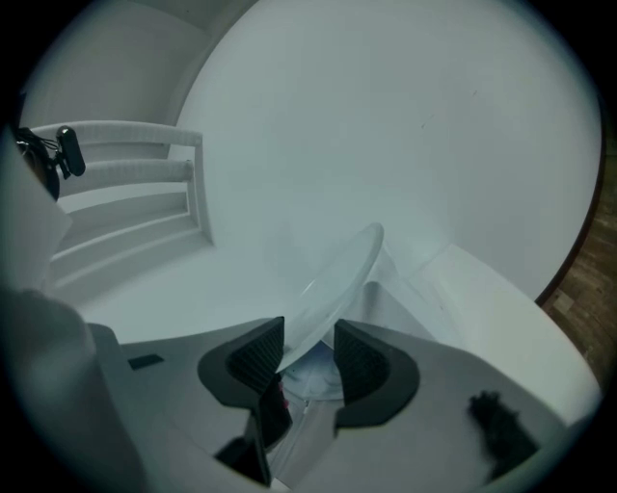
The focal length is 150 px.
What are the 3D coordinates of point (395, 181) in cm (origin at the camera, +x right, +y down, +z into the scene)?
(23.4, -18.2, 34.5)

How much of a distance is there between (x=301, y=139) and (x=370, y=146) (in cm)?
22.6

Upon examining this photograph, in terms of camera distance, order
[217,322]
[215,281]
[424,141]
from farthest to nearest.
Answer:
[215,281] > [217,322] > [424,141]

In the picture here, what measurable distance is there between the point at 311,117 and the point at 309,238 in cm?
41.0

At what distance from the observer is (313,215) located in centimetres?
48.2

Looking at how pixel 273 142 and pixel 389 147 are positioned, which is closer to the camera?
pixel 389 147

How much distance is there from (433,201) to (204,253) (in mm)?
1049

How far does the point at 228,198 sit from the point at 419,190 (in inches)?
30.08

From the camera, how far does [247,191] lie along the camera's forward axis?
57.1 cm

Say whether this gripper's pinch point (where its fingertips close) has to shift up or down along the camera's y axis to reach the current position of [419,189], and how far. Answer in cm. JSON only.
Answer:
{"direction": "up", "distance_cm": 21.1}

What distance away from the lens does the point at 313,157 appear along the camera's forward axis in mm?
421

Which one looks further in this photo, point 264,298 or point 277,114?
point 264,298

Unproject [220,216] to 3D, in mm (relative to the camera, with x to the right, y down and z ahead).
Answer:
(-476, -169, 695)

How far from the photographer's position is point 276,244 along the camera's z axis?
0.586m

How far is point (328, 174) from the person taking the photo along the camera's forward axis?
16.54 inches

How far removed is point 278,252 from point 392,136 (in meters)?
0.562

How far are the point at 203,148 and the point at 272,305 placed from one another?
37.65 inches

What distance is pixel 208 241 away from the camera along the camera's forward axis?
81.4 cm

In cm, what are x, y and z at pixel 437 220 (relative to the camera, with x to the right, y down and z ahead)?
(35.0, -7.4, 32.4)

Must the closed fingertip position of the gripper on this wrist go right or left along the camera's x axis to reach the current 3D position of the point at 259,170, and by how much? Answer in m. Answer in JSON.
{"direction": "left", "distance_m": 0.190}

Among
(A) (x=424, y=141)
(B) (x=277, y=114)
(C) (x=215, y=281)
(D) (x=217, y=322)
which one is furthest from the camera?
(C) (x=215, y=281)

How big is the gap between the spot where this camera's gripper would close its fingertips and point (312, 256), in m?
0.425

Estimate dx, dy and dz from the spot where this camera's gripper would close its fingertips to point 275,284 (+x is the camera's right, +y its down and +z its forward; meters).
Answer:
(-0.155, 0.118, 0.553)

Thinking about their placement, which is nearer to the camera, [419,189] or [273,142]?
[419,189]

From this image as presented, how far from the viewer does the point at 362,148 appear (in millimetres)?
356

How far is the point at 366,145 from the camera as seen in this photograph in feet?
1.139

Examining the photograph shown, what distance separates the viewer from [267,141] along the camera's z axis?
0.466m
